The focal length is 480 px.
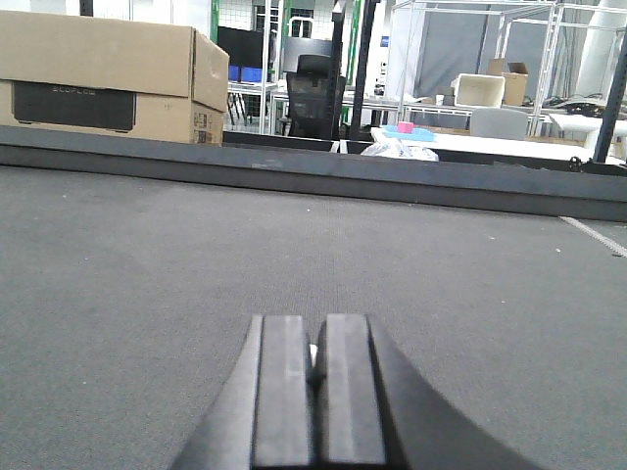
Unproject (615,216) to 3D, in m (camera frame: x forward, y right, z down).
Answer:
(0.919, 0.570, -0.004)

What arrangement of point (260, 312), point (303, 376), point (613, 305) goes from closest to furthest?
1. point (303, 376)
2. point (260, 312)
3. point (613, 305)

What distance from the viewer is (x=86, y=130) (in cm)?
94.9

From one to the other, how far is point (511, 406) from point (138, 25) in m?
0.877

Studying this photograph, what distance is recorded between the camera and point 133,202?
31.60 inches

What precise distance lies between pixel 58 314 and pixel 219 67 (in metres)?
0.759

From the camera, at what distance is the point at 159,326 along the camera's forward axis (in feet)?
1.455

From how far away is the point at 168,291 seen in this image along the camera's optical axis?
0.512m

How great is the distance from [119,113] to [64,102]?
0.105 m

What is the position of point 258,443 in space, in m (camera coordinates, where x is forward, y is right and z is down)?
(0.075, -0.008, 0.035)

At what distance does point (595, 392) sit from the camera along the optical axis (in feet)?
1.273

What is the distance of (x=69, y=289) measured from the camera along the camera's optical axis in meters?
0.501

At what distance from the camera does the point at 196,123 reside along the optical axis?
3.202 ft

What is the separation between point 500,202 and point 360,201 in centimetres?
26.6

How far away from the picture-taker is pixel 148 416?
33.2 cm

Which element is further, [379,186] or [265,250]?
[379,186]

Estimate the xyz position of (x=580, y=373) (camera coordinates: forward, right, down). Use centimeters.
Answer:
(41.1, 22.6, 13.0)

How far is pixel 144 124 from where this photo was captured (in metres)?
0.946

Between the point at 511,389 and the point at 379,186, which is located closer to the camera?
the point at 511,389

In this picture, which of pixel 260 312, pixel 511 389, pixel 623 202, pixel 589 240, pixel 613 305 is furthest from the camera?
pixel 623 202

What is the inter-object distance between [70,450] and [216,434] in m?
0.280

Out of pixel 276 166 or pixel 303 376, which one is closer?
pixel 303 376

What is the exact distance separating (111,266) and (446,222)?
0.524 m
